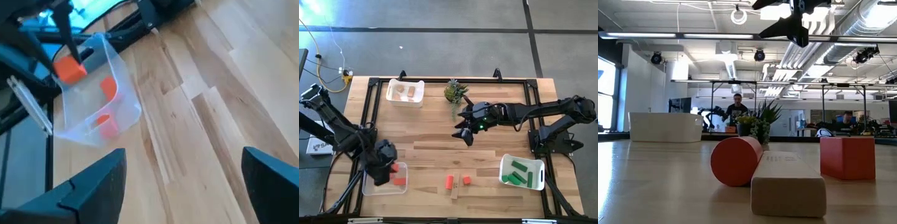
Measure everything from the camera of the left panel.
width of the held cube at x=72, y=70?
Options: 3.4 centimetres | 5.1 centimetres
3.4 centimetres

